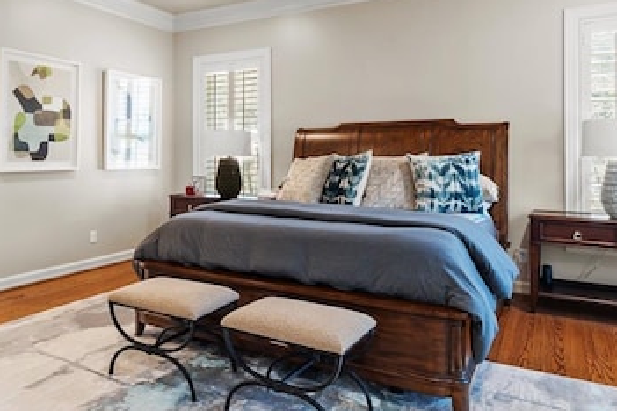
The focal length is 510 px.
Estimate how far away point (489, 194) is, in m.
4.045
